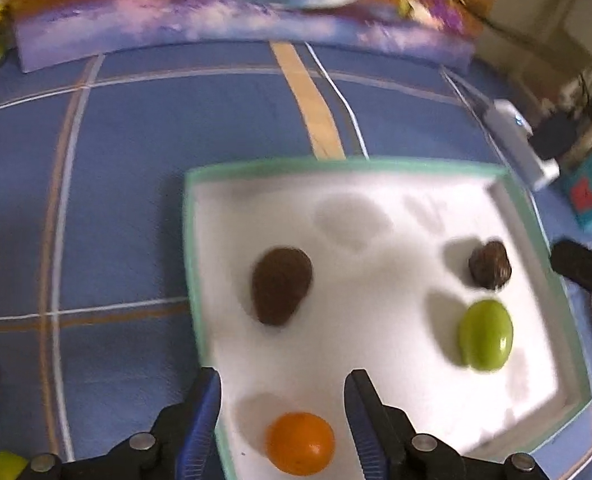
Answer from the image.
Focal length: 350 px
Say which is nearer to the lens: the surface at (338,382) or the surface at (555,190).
The surface at (338,382)
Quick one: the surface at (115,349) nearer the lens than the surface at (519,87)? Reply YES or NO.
YES
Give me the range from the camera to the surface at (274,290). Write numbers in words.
Eighteen centimetres
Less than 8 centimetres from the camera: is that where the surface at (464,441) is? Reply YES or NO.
NO
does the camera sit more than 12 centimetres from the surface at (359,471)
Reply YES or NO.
YES
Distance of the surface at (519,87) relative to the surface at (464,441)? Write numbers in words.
Sixty-two centimetres
